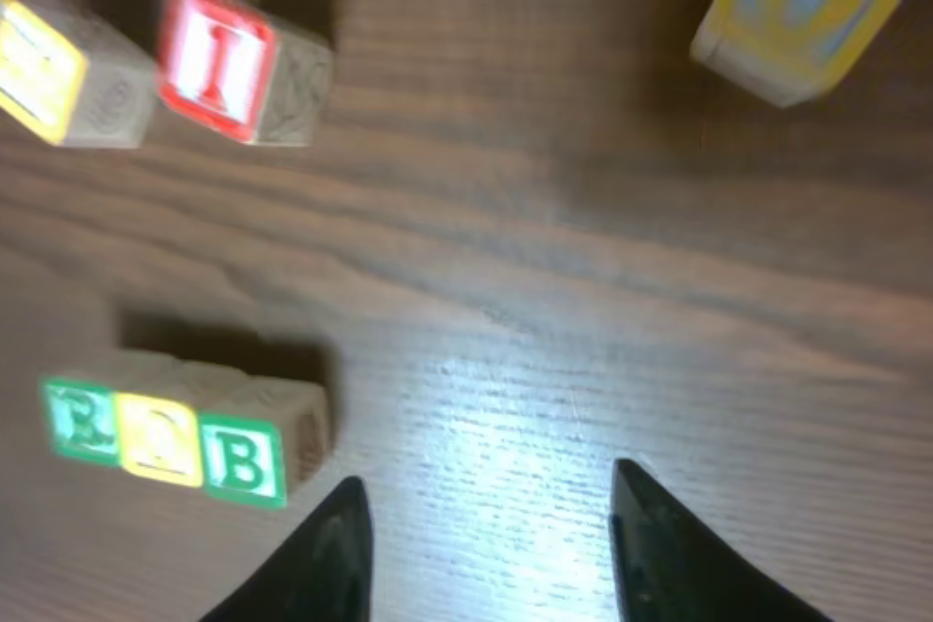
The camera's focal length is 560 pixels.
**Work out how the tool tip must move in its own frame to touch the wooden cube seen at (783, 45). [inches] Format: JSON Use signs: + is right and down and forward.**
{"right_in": 2.5, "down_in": -2.9, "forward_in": 2.1}

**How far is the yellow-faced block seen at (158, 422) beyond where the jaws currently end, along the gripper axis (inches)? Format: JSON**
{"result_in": 3.0}

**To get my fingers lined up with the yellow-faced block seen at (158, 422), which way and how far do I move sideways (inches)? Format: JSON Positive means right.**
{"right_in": -4.0}

